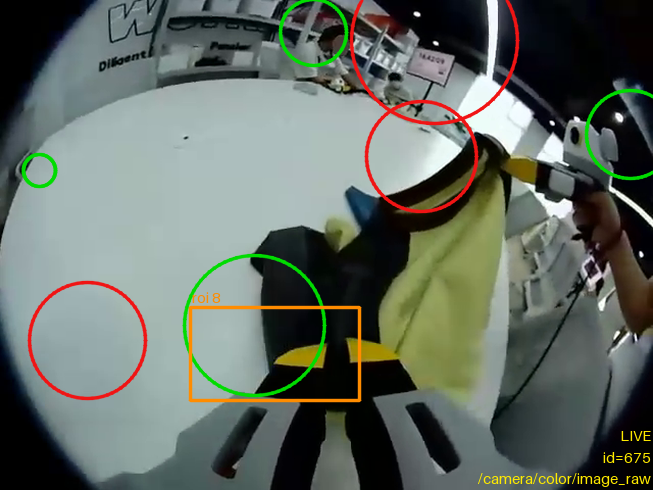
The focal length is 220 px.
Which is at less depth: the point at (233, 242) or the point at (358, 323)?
Between the point at (233, 242) and the point at (358, 323), the one closer to the camera is the point at (358, 323).

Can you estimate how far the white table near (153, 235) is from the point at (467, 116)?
In the real scene, the point at (467, 116) and the white table near (153, 235) are separated by 243.3 in, point to point.

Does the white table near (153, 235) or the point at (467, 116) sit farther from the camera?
Checking the white table near (153, 235) against the point at (467, 116), the farther from the camera turns out to be the point at (467, 116).

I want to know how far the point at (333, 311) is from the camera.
The estimated depth of the point at (333, 311) from the camera is 4.9 in.

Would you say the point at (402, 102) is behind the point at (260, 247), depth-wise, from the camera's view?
yep

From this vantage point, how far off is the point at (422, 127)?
As far as I can tell, the point at (422, 127) is 49.7 in from the camera.

